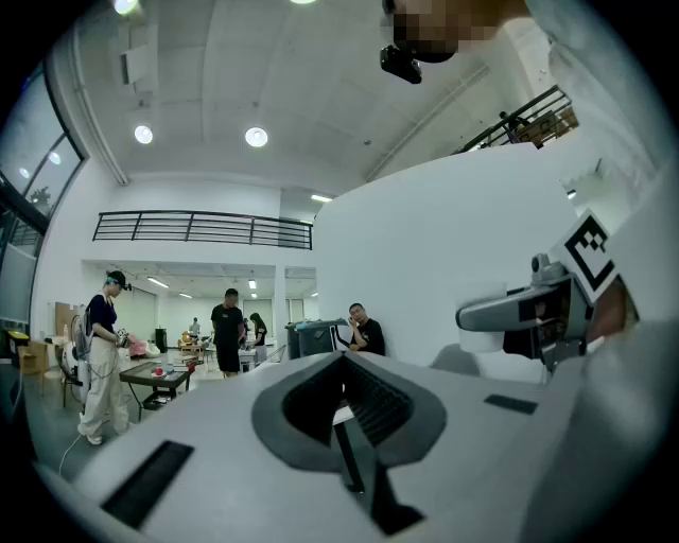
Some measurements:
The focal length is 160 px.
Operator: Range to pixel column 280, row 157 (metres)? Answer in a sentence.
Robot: The depth is 4.20 m.
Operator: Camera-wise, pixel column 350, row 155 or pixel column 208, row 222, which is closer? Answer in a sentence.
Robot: Pixel column 208, row 222 is nearer the lens.
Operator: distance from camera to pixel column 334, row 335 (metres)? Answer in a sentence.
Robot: Pixel column 334, row 335 sits about 1.99 m away.
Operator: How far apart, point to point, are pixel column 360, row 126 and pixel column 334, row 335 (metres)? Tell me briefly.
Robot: About 5.36 m.
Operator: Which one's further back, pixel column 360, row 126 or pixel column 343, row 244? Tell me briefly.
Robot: Looks like pixel column 360, row 126.
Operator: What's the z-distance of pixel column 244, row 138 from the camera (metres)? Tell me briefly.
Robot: Roughly 3.29 m.
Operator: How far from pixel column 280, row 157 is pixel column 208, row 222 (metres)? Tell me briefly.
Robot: Around 2.96 m.
